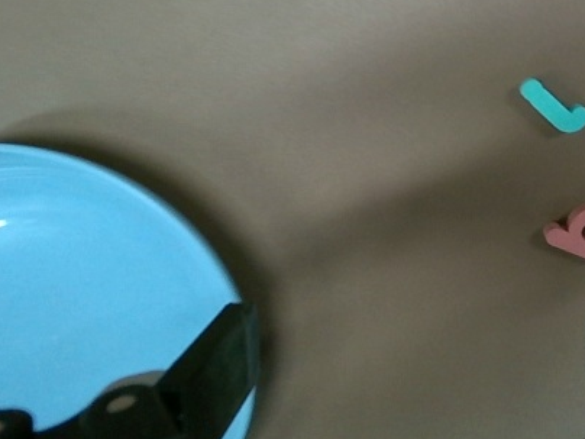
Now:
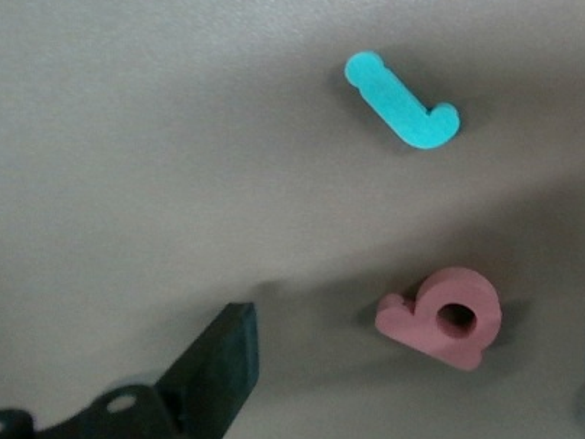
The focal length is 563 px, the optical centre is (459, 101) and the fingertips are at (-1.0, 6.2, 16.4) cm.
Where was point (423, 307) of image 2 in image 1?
[573, 227]
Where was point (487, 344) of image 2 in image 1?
out of view
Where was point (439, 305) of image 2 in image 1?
[583, 225]
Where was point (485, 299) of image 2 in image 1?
out of view
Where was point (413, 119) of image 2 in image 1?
[562, 116]
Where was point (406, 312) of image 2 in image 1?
[563, 230]
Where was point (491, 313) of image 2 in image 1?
out of view
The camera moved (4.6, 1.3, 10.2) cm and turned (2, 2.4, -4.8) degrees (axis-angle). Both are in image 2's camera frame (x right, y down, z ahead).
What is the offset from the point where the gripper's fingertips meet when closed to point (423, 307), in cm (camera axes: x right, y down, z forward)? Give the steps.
Same point in image 1: (573, 227)
Lens distortion: small
Without the rotation = (573, 227) rotated by (-2, -2.4, 4.8) degrees = (538, 255)
Parallax in x = 538 − 423 = 115 px
Pixels from centre = 538 − 459 = 79 px
Depth = (focal length × move right − pixels from centre × move ahead) / parallax = (563 × 4.6 − 79 × 10.2) / 115 = (2589.8 − 805.8) / 115 = 1784 / 115 = 15.5 cm
Right of the camera = (x − centre x) × depth / focal length = (423 − 459) × 15.5 / 563 = -1.0 cm
Down from the camera = (y − centre y) × depth / focal length = (307 − 101) × 15.5 / 563 = 5.7 cm
From the fingertips = (right, down, depth) − fingertips = (-1.0, 5.7, 15.5) − (-1.0, 6.2, 16.4) = (0.0, -0.5, -0.9) cm
Would closing now pinch that exact spot? yes
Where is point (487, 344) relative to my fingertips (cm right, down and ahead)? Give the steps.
Same point in image 1: out of view, so can't triangulate
Depth by eye ≈ 15.8 cm
Right of the camera = (x − centre x) × depth / focal length = (487 − 459) × 15.8 / 563 = 0.8 cm
Down from the camera = (y − centre y) × depth / focal length = (344 − 101) × 15.8 / 563 = 6.8 cm
From the fingertips = (right, down, depth) − fingertips = (0.8, 6.8, 15.8) − (-1.0, 6.2, 16.4) = (1.8, 0.6, -0.6) cm
Would closing now pinch that exact spot? yes
